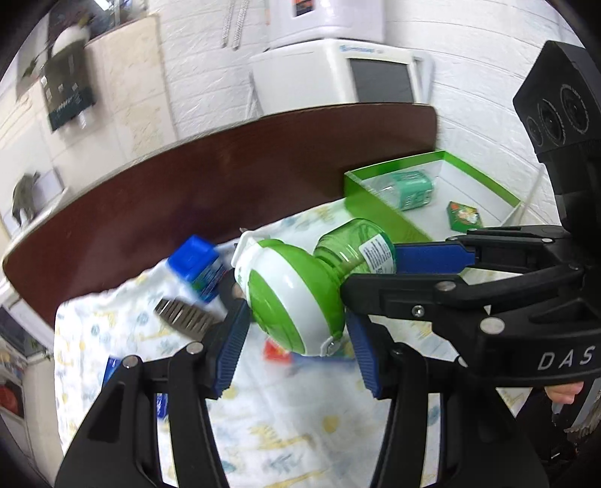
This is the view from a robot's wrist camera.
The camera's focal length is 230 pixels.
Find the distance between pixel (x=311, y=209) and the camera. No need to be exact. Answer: About 13 inches
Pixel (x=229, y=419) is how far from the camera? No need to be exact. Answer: About 6 inches
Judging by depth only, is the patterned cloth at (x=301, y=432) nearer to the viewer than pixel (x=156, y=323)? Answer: Yes
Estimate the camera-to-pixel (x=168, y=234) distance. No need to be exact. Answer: About 10 inches
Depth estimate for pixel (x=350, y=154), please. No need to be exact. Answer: About 12 inches
